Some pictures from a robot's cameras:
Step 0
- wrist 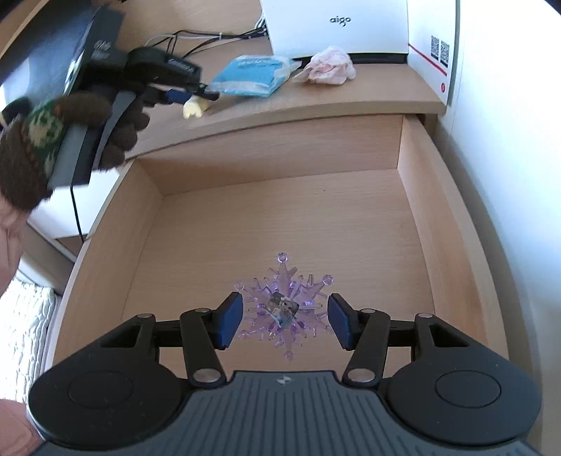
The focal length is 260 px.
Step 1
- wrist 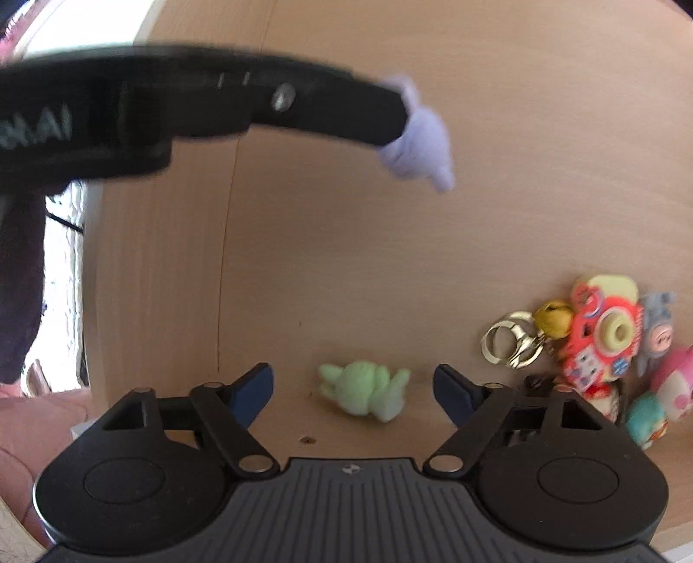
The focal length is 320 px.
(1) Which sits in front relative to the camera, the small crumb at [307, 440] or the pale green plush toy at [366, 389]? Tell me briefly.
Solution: The pale green plush toy, I think.
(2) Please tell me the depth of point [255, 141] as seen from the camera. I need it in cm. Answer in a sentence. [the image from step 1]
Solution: It's roughly 19 centimeters from the lens.
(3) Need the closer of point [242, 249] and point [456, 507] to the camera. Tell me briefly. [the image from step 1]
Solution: Should be point [456, 507].
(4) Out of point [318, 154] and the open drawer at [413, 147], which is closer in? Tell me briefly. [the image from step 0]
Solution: The open drawer at [413, 147].
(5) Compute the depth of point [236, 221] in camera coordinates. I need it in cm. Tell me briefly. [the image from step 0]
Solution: 35 centimeters.
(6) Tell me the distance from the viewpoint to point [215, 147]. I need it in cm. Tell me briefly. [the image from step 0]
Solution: Estimated at 33 centimeters.
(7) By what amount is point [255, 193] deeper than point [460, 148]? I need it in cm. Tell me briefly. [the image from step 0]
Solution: Around 13 centimeters deeper.
